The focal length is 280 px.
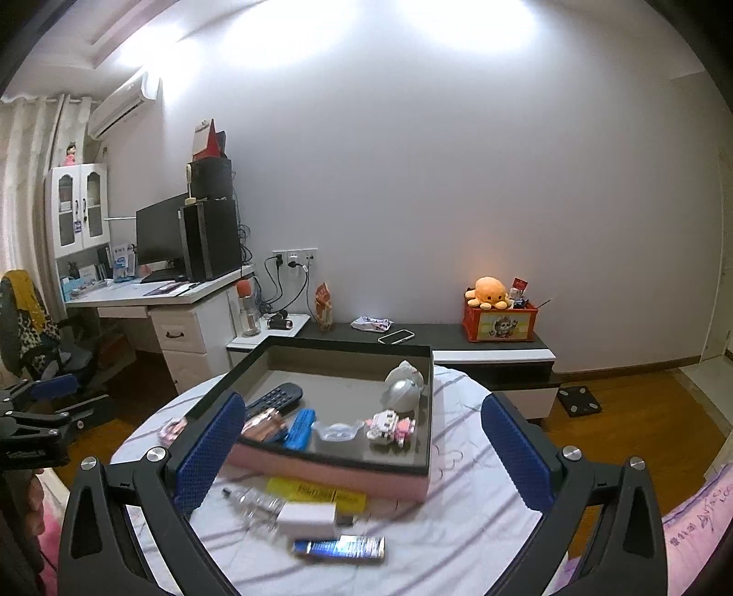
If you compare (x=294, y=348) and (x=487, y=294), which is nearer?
(x=294, y=348)

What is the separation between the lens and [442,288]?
4.316 ft

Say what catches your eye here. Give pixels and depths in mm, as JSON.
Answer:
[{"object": "dark blue rectangular packet", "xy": [341, 548], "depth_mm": 172}, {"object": "low dark bench", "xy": [440, 333], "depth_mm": 1272}, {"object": "yellow label-like strip", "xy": [316, 495], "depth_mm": 228}, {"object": "bright blue oblong case", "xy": [298, 429], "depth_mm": 313}, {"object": "orange plush octopus", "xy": [490, 291], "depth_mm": 1092}, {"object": "red printed box", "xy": [500, 323], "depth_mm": 1119}]

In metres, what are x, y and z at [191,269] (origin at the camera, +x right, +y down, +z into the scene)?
(-0.763, -0.198, 1.101)

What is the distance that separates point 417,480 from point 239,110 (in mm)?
1678

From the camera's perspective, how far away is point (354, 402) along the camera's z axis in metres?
0.380

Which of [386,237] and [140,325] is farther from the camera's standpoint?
[140,325]

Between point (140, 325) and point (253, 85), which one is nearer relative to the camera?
point (253, 85)

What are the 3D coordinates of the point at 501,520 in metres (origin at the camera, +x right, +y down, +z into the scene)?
(0.129, 0.190, 0.183)

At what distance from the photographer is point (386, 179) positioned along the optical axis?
117.6cm

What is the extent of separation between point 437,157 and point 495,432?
50.89 inches

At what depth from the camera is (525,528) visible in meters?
0.167

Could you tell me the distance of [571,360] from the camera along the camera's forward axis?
133.3 cm

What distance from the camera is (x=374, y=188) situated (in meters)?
1.197

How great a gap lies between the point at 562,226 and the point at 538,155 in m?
0.372

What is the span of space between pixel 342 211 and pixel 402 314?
0.575 metres

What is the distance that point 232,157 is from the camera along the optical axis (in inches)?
47.99

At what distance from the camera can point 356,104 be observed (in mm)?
1056
